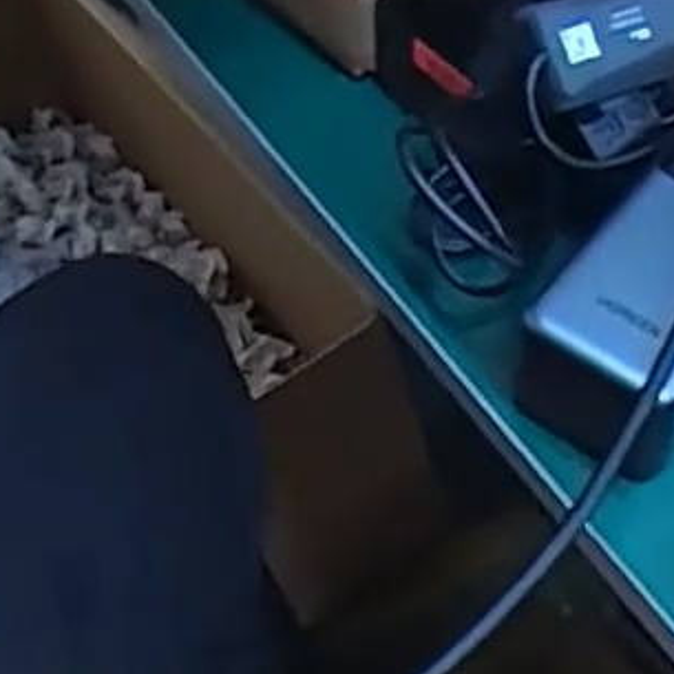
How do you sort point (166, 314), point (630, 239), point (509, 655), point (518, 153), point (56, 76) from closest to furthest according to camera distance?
point (630, 239) < point (518, 153) < point (166, 314) < point (509, 655) < point (56, 76)

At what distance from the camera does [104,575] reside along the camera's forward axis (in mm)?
635

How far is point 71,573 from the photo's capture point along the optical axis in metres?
0.633

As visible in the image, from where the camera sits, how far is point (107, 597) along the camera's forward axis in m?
0.640

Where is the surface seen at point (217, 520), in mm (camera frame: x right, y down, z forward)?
(-56, 87, 628)

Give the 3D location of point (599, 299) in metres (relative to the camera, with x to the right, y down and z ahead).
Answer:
(0.077, -0.011, 0.376)

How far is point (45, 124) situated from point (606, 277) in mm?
933

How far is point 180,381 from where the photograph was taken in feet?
1.973

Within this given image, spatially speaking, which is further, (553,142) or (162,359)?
(162,359)

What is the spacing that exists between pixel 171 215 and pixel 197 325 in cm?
58.6

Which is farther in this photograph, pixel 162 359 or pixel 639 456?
pixel 162 359

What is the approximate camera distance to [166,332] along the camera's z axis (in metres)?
0.597

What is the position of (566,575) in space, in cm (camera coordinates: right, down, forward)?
(14.9, 15.4, 83.4)

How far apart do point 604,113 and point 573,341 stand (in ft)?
0.290

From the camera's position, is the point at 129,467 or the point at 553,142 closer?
the point at 553,142

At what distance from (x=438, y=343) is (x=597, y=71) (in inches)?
4.13

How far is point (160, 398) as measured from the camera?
0.605 m

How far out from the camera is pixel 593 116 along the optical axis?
413 mm

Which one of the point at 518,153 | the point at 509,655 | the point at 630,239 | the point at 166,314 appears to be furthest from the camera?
the point at 509,655

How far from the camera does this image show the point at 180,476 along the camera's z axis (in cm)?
61.7

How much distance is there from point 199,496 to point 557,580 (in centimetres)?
30.8

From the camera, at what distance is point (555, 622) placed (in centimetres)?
87.2

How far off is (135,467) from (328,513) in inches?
12.46
